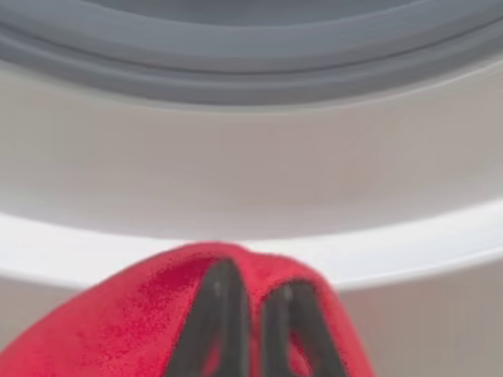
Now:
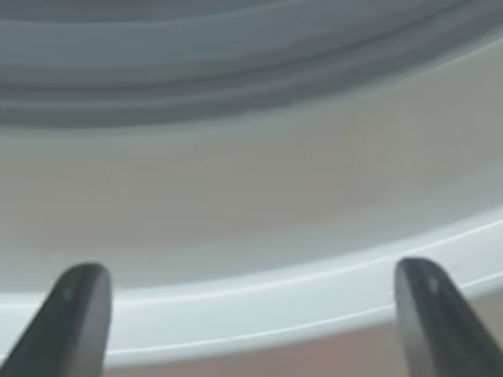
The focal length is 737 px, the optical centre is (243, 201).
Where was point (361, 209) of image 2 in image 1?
[386, 193]
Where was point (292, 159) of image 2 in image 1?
[337, 147]
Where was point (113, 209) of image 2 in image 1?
[197, 174]
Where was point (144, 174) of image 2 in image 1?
[225, 148]
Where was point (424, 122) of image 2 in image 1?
[440, 126]
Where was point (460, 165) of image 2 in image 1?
[465, 164]
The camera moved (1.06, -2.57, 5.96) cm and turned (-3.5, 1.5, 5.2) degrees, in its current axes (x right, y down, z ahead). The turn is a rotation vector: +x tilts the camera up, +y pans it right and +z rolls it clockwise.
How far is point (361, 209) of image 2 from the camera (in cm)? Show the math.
Same point in image 1: (386, 193)
Lens distortion: small
Without the rotation = (386, 193) rotated by (3.5, -1.5, -5.2) degrees = (363, 136)
Shift in y = 136 - 209 = -73 px
Pixels from centre = 136 - 201 = -65 px
Depth = (focal length * move down - pixels from centre * move ahead) / shift = (737 * (-2.57) - (-65) * 5.96) / (-73) = (-1894.09 - (-387.4)) / (-73) = -1506.69 / (-73) = 20.6 cm
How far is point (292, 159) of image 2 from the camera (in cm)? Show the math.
Same point in image 1: (337, 147)
Lens distortion: small
Without the rotation = (337, 147) rotated by (3.5, -1.5, -5.2) degrees = (311, 94)
Shift in y = 94 - 159 = -65 px
Pixels from centre = 94 - 201 = -107 px
Depth = (focal length * move down - pixels from centre * move ahead) / shift = (737 * (-2.57) - (-107) * 5.96) / (-65) = (-1894.09 - (-637.72)) / (-65) = -1256.37 / (-65) = 19.3 cm
